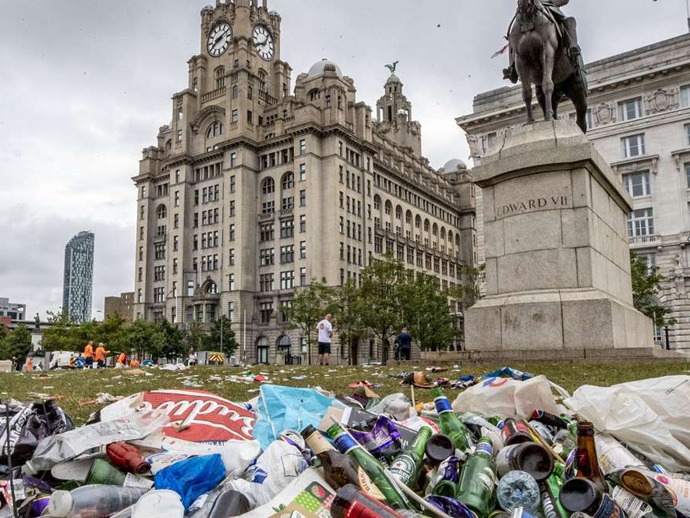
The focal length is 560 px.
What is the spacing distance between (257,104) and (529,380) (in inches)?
2824

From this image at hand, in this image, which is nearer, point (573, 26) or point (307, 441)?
point (307, 441)

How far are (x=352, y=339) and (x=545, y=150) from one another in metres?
50.6

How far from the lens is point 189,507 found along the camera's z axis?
7.69 ft

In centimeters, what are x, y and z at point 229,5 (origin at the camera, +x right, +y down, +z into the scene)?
(-1610, -3434, 7820)

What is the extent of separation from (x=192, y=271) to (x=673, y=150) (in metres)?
53.0

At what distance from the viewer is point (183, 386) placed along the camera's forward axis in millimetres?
9175

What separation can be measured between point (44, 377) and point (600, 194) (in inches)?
517

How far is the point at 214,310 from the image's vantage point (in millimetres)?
68826

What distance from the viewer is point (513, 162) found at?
11.6 m

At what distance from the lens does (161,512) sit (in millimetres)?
2081

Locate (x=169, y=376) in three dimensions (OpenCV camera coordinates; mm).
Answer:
(-3923, 2612, 12021)

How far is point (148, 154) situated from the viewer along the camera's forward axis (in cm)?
7904

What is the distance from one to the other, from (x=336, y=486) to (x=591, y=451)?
4.51ft

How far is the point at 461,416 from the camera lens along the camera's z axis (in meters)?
3.90

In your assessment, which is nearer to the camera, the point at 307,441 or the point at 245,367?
the point at 307,441

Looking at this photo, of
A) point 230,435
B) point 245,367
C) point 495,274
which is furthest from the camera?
point 245,367

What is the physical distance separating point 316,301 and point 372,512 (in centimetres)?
5219

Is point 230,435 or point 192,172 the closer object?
point 230,435

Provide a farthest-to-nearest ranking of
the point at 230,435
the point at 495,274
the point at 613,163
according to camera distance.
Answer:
the point at 613,163, the point at 495,274, the point at 230,435

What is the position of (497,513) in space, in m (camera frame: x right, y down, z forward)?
(0.65, 1.11, 2.41)

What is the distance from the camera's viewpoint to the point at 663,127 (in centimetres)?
4712

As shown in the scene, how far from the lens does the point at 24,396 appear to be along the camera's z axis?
7.61m
